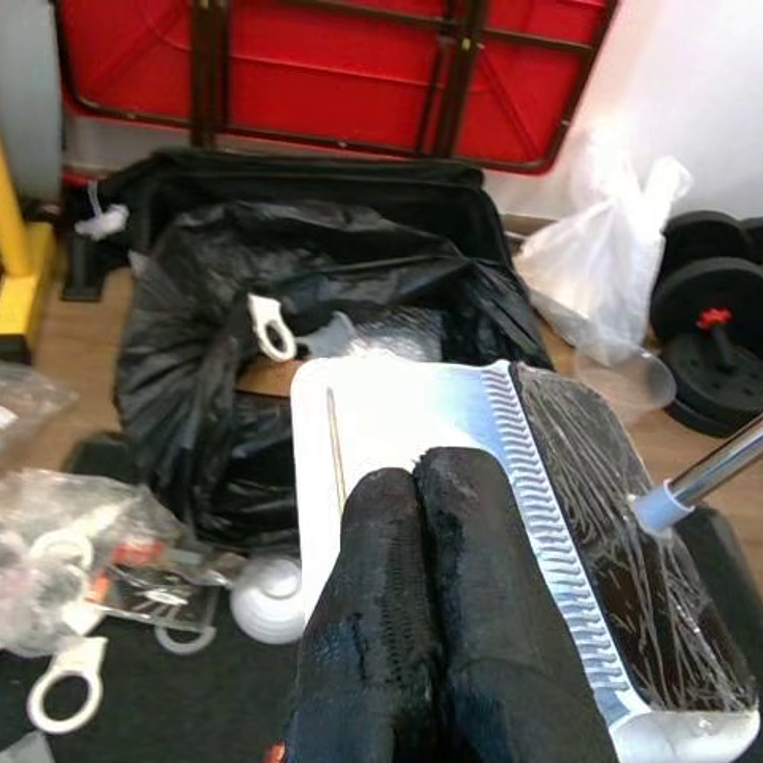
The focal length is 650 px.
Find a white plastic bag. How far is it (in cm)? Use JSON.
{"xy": [608, 261], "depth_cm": 111.7}
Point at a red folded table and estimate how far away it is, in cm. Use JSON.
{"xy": [331, 64], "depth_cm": 101.2}
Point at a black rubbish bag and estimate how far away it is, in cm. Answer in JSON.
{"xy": [204, 318], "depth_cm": 75.1}
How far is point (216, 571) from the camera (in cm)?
69.2
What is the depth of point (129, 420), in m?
0.637
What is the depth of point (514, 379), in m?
0.445
